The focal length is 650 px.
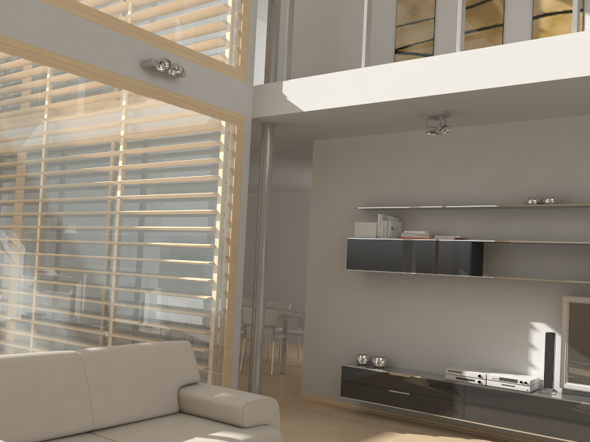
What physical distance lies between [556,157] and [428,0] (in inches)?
77.1

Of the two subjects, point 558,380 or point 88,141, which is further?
point 558,380

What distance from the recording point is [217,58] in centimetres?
559

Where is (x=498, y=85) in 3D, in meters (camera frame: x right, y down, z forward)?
(1.43, -0.96, 4.67)

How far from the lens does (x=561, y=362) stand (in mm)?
5209

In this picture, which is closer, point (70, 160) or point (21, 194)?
point (21, 194)

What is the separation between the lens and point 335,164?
6.71m

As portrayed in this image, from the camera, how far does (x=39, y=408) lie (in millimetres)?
3153

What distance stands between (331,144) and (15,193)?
11.5 feet

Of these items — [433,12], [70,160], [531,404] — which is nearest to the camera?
[70,160]

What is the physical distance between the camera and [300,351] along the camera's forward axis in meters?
10.4

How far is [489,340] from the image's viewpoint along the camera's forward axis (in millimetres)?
5643

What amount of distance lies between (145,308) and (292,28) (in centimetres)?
284

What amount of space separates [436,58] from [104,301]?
3.05m

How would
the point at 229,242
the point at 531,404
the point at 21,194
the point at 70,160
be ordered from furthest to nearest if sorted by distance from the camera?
the point at 229,242
the point at 531,404
the point at 70,160
the point at 21,194

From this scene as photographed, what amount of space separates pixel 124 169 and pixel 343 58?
2.96 meters

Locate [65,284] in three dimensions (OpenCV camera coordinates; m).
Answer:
(-1.56, 0.43, 4.33)

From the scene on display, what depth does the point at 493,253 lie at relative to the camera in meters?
5.69

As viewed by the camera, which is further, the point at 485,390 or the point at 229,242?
the point at 229,242

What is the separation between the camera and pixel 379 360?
6027 mm

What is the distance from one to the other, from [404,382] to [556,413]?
4.13 ft

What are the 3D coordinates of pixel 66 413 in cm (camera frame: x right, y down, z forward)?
(-118, 99, 326)

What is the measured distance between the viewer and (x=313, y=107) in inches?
220
